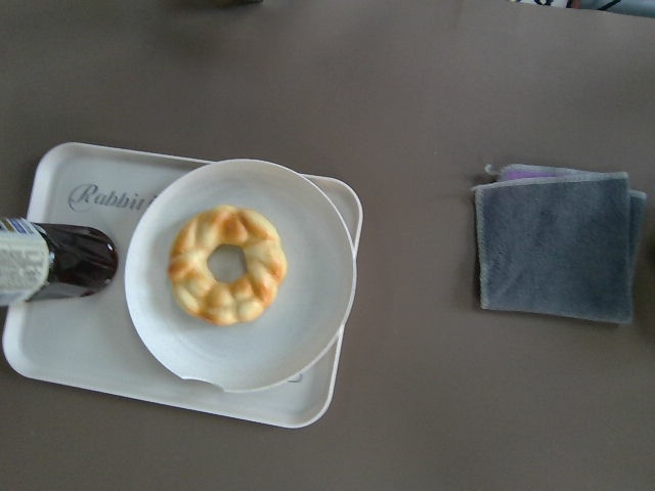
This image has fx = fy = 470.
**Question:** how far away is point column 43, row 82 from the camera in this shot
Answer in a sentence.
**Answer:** Judging by eye, point column 43, row 82 is 46.3 centimeters from the camera.

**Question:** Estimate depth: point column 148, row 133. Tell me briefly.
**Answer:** The depth of point column 148, row 133 is 45.1 centimeters.

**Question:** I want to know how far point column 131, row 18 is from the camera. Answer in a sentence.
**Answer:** The z-distance from the camera to point column 131, row 18 is 45.8 centimeters.

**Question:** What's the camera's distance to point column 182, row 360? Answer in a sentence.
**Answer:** The distance from the camera to point column 182, row 360 is 40.1 centimeters.

